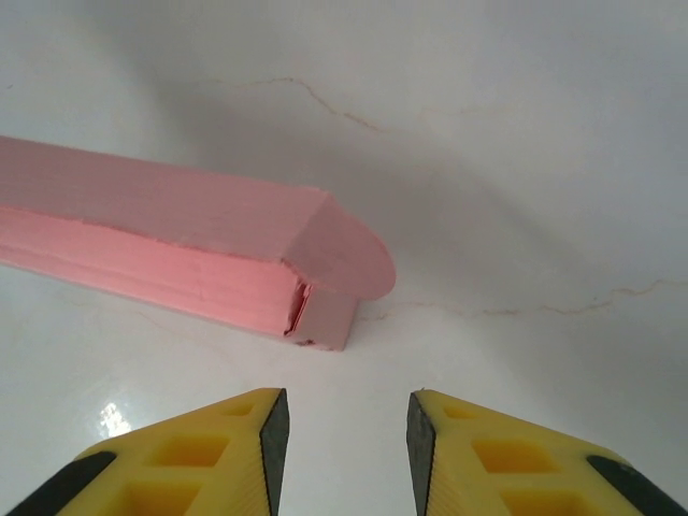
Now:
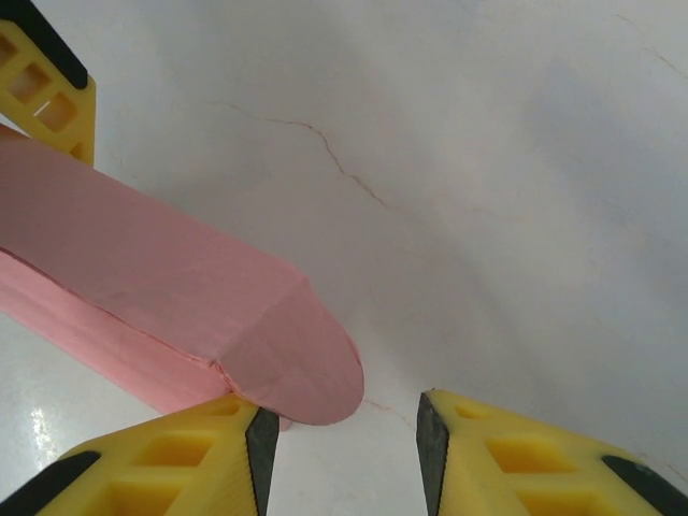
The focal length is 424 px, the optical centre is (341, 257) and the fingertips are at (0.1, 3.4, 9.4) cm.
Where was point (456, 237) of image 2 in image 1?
[451, 142]
